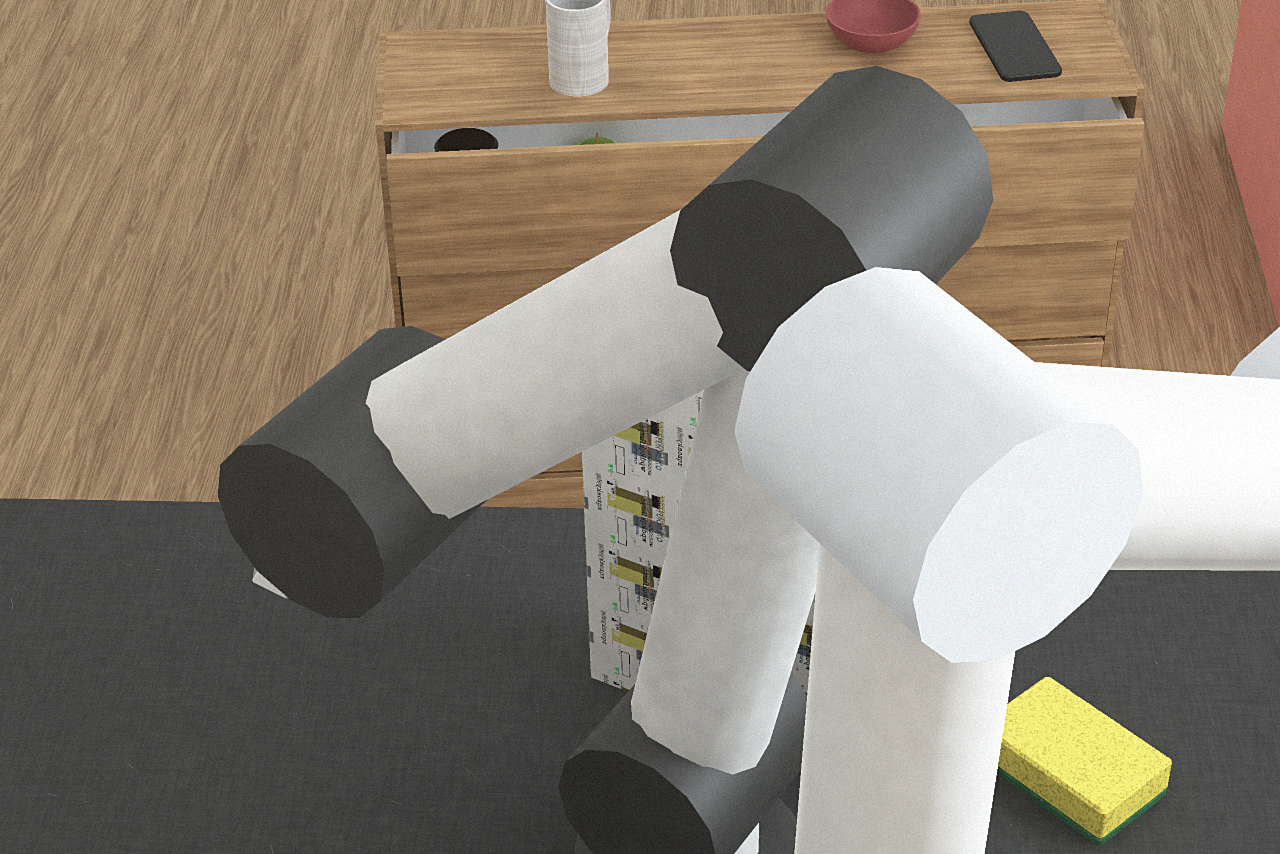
**If you measured from the camera, would point 860,571 or the sponge at 1079,761 be closer?**
Point 860,571

**Point 615,846 or point 727,368, which one's closer?**
Point 727,368

**depth from camera for point 582,726
I need it in m.**
About 1.55 m

